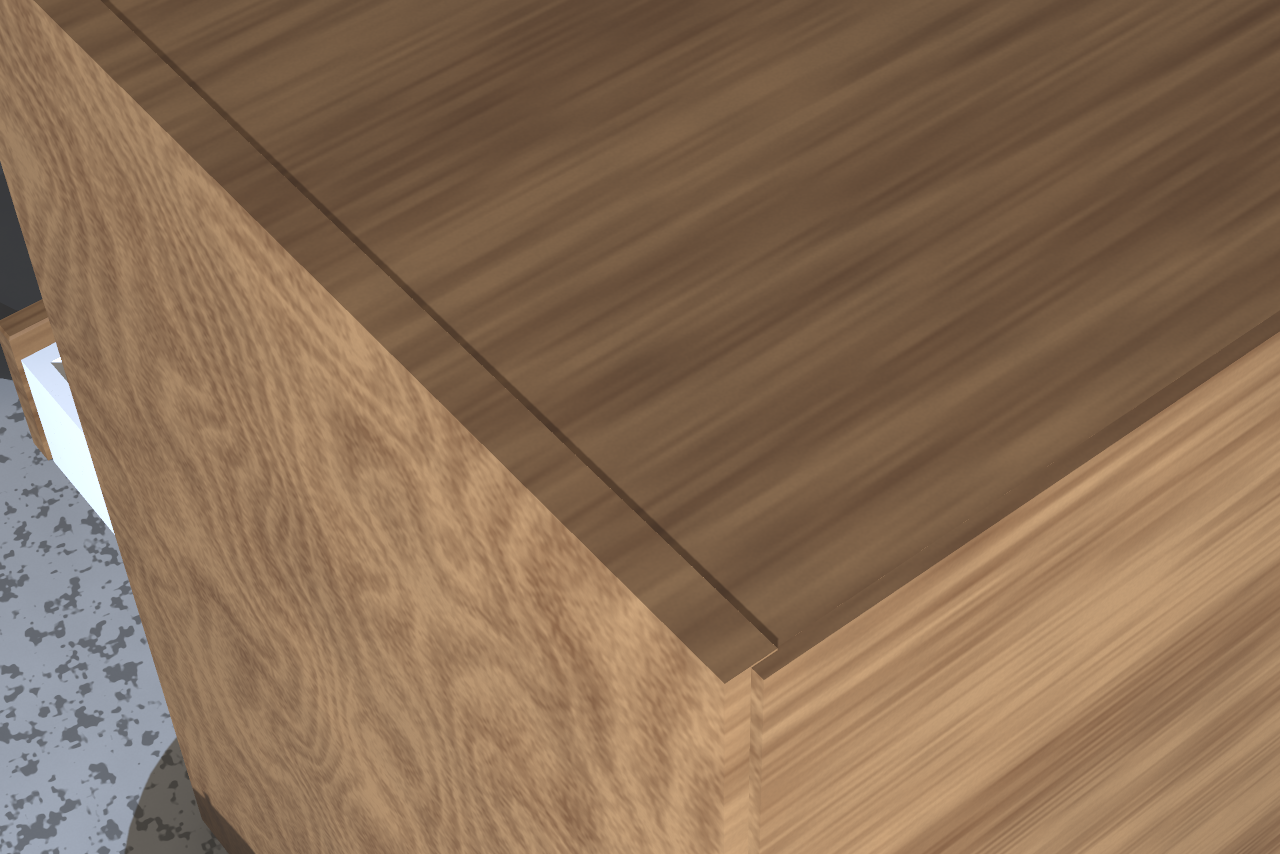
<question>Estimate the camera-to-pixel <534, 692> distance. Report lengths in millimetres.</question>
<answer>Somewhere near 491 millimeters.</answer>
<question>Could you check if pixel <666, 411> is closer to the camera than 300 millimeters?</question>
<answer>nope</answer>
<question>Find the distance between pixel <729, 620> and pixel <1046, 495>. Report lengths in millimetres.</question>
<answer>Estimated: 68 millimeters.</answer>
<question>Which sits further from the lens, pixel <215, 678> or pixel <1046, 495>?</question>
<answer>Pixel <215, 678> is deeper.</answer>
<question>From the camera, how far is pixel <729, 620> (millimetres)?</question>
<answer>Close to 413 millimeters.</answer>
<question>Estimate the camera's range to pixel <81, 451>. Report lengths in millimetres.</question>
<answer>The camera is 845 millimeters from pixel <81, 451>.</answer>
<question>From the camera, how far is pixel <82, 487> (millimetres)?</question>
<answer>That's 875 millimeters.</answer>
